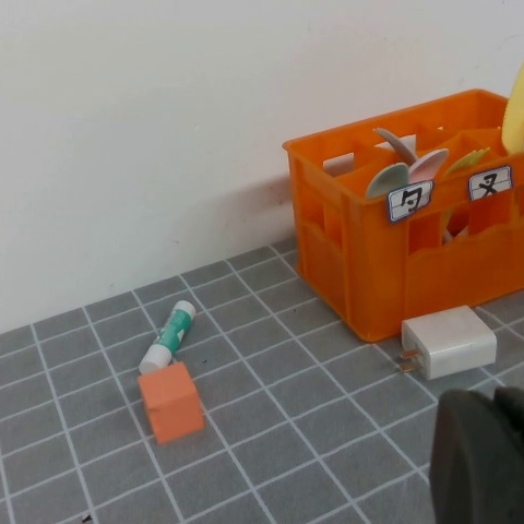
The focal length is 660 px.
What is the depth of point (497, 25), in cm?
67.8
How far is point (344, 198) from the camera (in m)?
0.490
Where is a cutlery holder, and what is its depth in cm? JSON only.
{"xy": [376, 257], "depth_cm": 49.1}
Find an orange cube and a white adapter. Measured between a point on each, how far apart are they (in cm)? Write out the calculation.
Orange cube: at (169, 392), depth ≈ 46.3 cm
White adapter: at (451, 341), depth ≈ 48.7 cm
Offset across the image ≈ 20.7 cm
Depth offset = 48.7 - 46.3 = 2.4 cm
Total distance = √(offset across the image² + depth offset²) = √(20.7² + 2.4²) = 20.8 cm
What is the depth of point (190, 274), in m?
0.657
